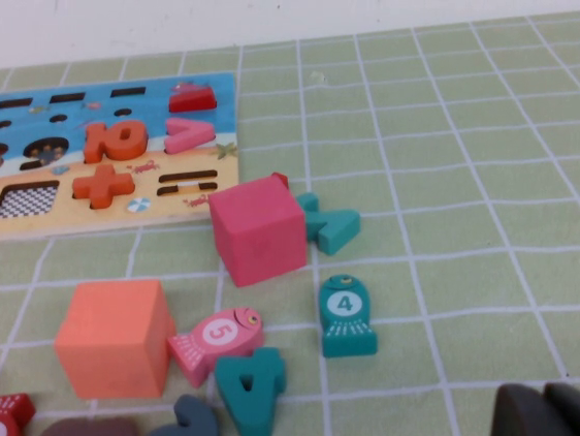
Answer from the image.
To separate the magenta cube at (257, 217) from the orange cube at (110, 341) by inserting the gripper between them, on which side of the magenta cube at (257, 217) does it enter in the image, right or left?
Left.
A vertical line sweeps across the photo from left to right. Which does it reach last, the orange cube at (110, 341) or the magenta cube at (257, 217)?
The magenta cube.
Dragging the board at (24, 138) to the left in the image: toward the centre or away from the centre?
Away from the centre.
